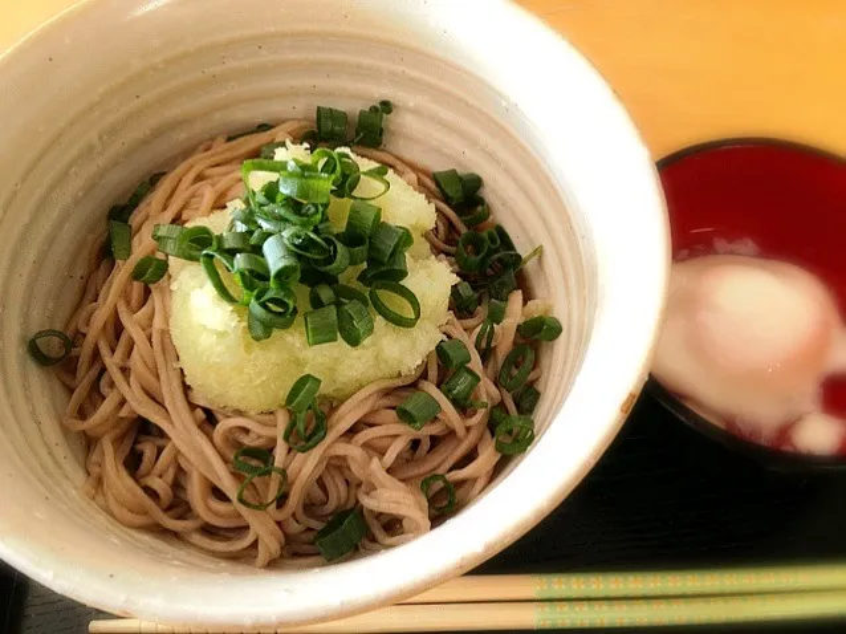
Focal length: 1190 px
1. What's the distance from my viewpoint to the chopped green onion at column 341, row 535? (Unit: mm)
301
2. The chopped green onion at column 341, row 535 — real length? (Unit: mm)
14
